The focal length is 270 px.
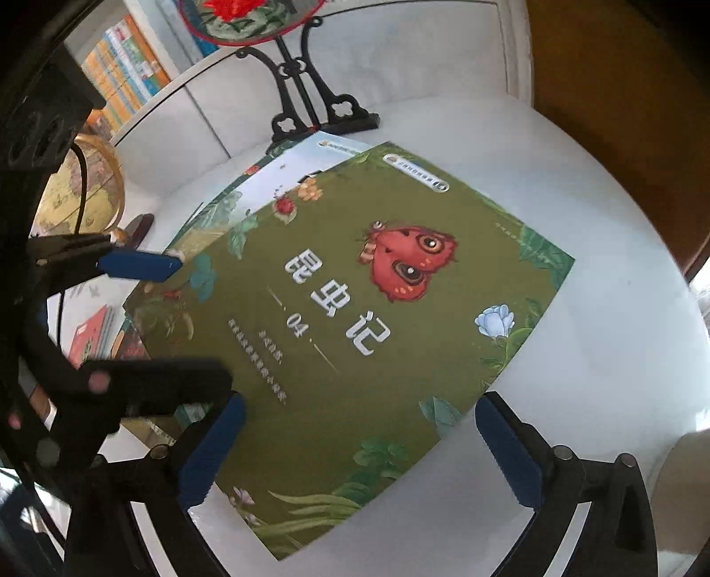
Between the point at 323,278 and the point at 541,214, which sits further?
the point at 541,214

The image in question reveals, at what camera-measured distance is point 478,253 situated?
135 millimetres

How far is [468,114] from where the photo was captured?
10.00 inches

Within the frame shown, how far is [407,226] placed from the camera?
0.145m

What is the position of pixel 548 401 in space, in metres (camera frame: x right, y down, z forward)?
(0.091, 0.042, 0.103)

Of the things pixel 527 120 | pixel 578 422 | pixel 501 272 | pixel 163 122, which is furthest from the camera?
pixel 163 122

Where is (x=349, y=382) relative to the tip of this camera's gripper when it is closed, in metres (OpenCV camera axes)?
(-0.005, -0.008, -0.019)

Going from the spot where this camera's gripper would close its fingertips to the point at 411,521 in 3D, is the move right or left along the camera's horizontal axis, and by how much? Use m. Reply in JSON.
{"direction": "right", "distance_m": 0.022}

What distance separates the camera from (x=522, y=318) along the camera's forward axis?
0.118 meters

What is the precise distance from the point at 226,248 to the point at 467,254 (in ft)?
0.457

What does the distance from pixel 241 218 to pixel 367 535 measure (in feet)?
0.659

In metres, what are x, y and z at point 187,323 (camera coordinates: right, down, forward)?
(-0.093, 0.006, 0.128)

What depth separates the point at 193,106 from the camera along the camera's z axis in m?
0.280

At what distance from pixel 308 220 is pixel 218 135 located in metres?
0.367

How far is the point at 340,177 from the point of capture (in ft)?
0.559

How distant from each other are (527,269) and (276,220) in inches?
5.90

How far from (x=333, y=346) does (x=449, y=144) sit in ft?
0.770

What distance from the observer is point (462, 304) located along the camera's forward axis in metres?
0.122

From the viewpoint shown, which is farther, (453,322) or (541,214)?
(541,214)

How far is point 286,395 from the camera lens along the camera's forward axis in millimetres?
108

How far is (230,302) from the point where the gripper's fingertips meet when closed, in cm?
7.9

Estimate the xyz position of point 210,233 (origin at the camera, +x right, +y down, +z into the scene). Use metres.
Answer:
(-0.102, -0.055, 0.163)

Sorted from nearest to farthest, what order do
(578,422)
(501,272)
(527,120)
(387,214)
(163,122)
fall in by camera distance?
(578,422), (501,272), (387,214), (527,120), (163,122)

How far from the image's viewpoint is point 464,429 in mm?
110

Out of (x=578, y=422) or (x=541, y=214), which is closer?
(x=578, y=422)

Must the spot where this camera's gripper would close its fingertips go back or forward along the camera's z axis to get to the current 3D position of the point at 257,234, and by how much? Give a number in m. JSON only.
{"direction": "forward", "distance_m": 0.023}

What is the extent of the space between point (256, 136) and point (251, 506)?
473 millimetres
